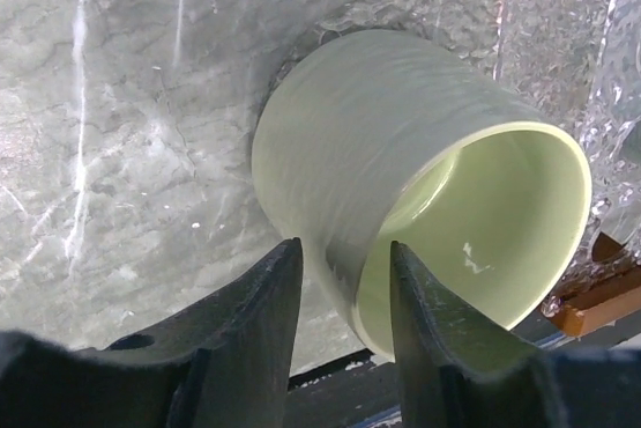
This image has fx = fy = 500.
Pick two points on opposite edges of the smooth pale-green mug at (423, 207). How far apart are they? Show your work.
Actual size ≈ 12.6 cm
Edges: (272, 93), (543, 297)
Size in the image = √((543 - 272)² + (297 - 93)²) = 339 px
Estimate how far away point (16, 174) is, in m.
0.172
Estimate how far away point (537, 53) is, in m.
0.238
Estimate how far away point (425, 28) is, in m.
0.213
